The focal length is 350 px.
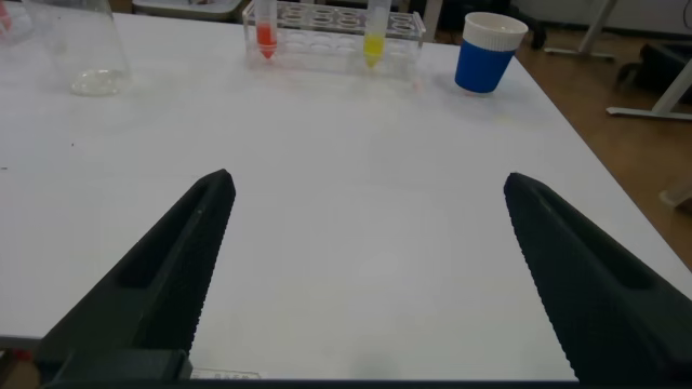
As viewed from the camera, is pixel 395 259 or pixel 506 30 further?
pixel 506 30

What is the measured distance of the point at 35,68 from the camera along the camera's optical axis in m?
0.452

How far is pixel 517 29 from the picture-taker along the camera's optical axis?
451 millimetres

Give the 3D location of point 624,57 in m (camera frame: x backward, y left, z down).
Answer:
(-2.800, -2.270, -1.133)

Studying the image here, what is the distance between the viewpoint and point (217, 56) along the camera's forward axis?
1.711 ft

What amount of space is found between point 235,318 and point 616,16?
14.104 ft

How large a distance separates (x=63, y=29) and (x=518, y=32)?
510 millimetres

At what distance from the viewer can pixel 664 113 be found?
2.018 metres

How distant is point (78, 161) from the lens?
33.2cm

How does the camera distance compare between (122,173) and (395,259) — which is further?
(122,173)

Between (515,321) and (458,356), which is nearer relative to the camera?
(458,356)

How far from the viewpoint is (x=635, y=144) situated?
6.027 ft

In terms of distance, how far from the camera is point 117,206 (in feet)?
0.967

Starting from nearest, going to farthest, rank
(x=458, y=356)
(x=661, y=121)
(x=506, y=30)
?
(x=458, y=356) → (x=506, y=30) → (x=661, y=121)

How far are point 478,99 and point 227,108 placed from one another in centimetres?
33.4

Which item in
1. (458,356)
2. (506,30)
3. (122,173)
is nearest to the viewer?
(458,356)

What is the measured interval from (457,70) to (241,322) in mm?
439

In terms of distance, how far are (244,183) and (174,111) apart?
0.156m

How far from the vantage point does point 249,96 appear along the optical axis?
44.5 cm

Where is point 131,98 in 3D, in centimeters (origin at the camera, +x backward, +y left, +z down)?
(-41.8, 25.5, -11.9)

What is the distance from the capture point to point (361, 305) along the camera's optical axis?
24.9 cm

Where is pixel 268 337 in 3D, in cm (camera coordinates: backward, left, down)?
(-22.8, 4.9, 9.1)

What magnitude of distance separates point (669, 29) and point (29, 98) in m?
4.678
